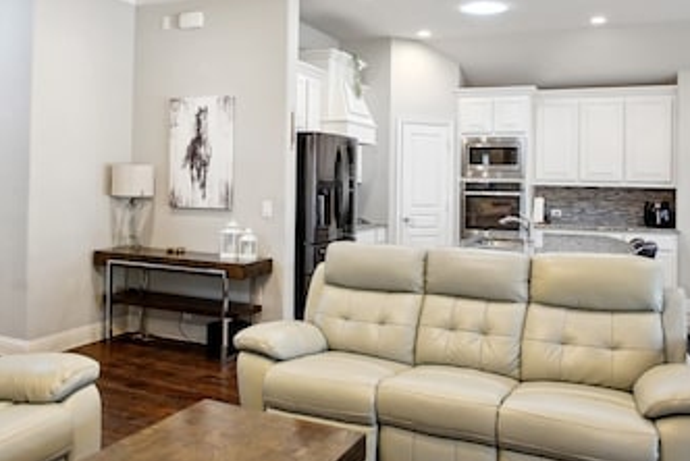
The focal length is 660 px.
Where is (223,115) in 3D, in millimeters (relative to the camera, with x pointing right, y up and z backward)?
(-1010, 967, -5352)

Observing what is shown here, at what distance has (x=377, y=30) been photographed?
672 cm

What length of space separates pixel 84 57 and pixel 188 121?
3.21ft

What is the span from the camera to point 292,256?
527 centimetres

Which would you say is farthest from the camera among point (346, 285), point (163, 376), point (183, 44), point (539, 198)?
point (539, 198)

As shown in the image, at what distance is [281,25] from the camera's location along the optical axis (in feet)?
16.7

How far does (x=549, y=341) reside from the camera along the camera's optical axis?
10.9 ft

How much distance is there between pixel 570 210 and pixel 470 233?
4.46ft

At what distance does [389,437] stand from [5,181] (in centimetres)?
361

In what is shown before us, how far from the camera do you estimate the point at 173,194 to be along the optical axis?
5.60 meters

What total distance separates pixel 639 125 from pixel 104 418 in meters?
6.45

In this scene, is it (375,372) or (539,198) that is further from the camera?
(539,198)

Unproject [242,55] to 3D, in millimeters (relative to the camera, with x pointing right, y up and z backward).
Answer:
(-845, 1449, -5254)

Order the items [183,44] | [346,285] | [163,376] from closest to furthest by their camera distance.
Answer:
[346,285], [163,376], [183,44]

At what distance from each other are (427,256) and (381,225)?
132 inches

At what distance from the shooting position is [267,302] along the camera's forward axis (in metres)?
5.29

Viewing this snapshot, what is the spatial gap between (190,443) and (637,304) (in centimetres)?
216

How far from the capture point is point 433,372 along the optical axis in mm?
3312

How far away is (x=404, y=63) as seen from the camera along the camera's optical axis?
7.15 metres

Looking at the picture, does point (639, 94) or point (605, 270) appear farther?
point (639, 94)

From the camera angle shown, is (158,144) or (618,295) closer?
(618,295)

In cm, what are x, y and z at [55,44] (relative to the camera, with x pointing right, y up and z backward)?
(-226, 145, -494)

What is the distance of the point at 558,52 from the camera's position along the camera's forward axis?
23.8 ft
